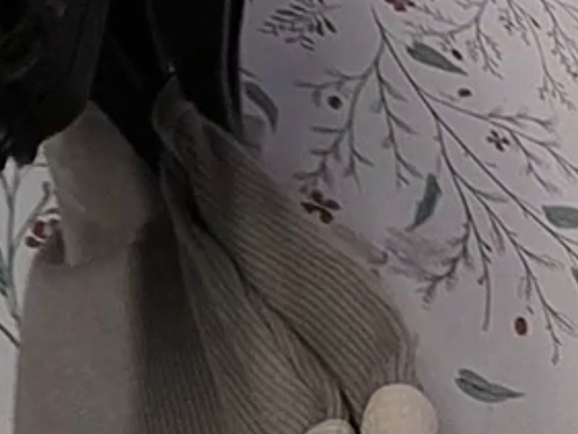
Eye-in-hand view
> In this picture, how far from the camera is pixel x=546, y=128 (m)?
0.33m
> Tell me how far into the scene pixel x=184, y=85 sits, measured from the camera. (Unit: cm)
17cm
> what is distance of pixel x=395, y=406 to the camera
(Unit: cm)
10cm
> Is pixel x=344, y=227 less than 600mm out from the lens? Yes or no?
yes
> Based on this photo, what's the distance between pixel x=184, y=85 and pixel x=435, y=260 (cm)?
14cm
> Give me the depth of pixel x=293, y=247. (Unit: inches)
5in
